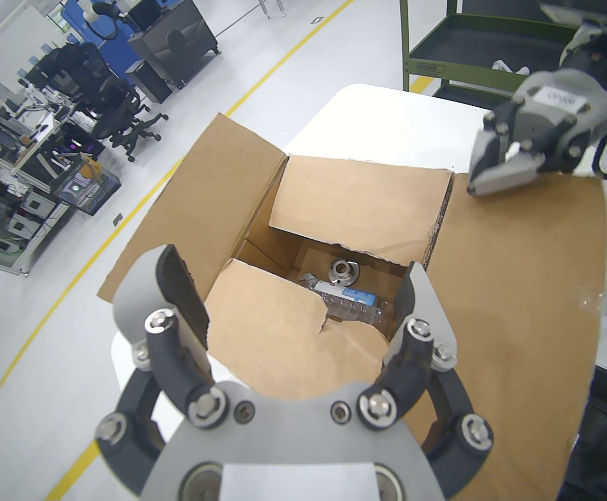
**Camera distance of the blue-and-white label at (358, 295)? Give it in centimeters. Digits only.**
32.9

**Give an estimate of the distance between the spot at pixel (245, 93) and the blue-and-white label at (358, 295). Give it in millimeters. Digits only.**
2484

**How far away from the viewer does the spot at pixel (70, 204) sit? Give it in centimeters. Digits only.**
213.2

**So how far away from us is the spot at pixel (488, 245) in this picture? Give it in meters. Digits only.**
0.194

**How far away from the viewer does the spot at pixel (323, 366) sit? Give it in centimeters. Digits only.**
21.9

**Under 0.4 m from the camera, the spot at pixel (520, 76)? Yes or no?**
No.

